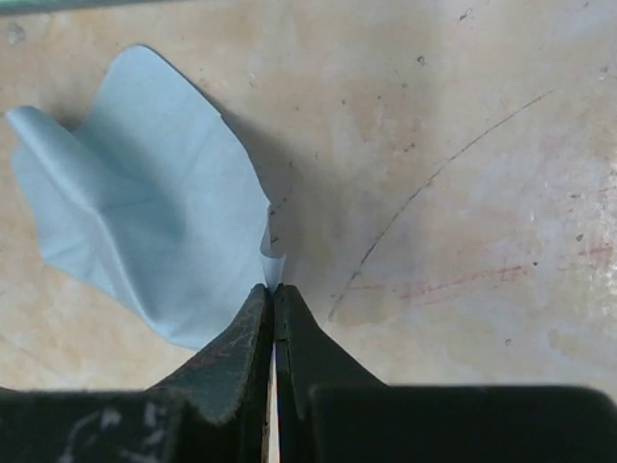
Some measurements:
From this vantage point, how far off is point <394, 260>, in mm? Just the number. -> 176
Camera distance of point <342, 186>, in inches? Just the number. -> 6.9
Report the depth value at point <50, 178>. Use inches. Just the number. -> 7.2
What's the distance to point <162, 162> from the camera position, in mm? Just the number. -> 192
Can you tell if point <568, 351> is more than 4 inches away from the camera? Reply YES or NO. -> YES
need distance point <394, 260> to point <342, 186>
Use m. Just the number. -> 0.031
